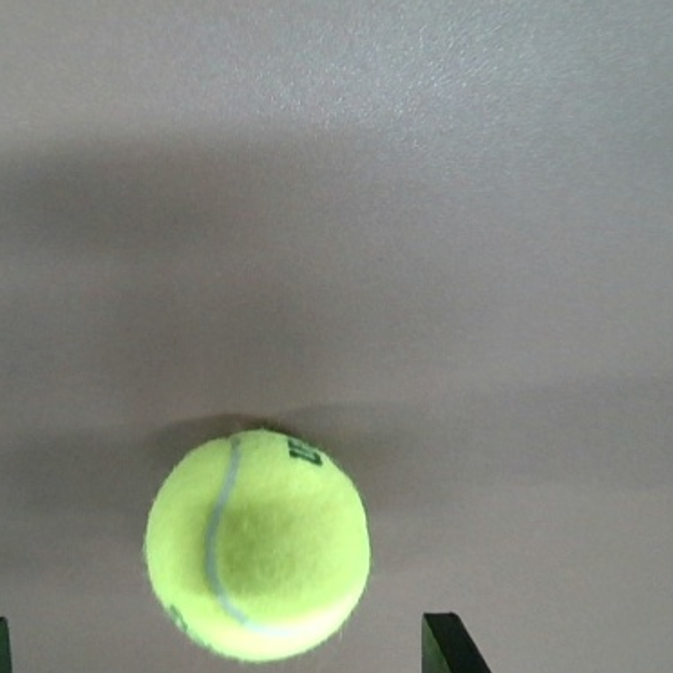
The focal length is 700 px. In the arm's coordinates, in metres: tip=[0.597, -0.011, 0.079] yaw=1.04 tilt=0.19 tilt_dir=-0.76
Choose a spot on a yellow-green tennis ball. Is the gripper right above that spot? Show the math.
Yellow-green tennis ball: pixel (255, 529)
Where the gripper would land: (225, 572)
Gap right in the picture ≈ 0.008 m
Gap up in the picture ≈ 0.010 m
Picture right, in the arm's axes = (cos(yaw), sin(yaw)) = (cos(1.04), sin(1.04)) = (0.506, 0.862)
Picture up, in the arm's axes = (-sin(yaw), cos(yaw)) = (-0.862, 0.506)
Move = gap right × picture right + gap up × picture up = 0.008 × (0.506, 0.862) + 0.010 × (-0.862, 0.506) = (-0.005, 0.012) m
New position = tip + move = (0.597, -0.011) + (-0.005, 0.012) = (0.592, 0.001) m
Distance to move = √((-0.005)² + 0.012²) = 0.013 m
Lined up (within 0.02 m)? 0.013 < 0.02, so yes
